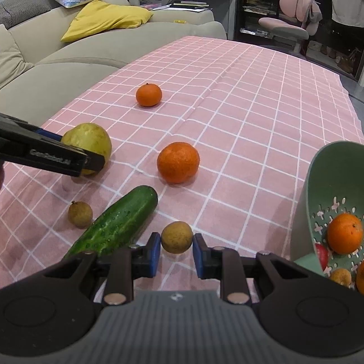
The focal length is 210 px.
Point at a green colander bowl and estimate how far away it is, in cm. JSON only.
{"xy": [348, 179], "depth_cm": 18.3}
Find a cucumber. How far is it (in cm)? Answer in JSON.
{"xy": [119, 224], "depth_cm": 17.1}
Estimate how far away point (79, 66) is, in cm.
53.8
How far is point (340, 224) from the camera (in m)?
0.161
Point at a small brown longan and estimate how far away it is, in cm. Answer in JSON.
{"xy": [177, 236], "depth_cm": 14.1}
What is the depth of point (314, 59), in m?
1.900
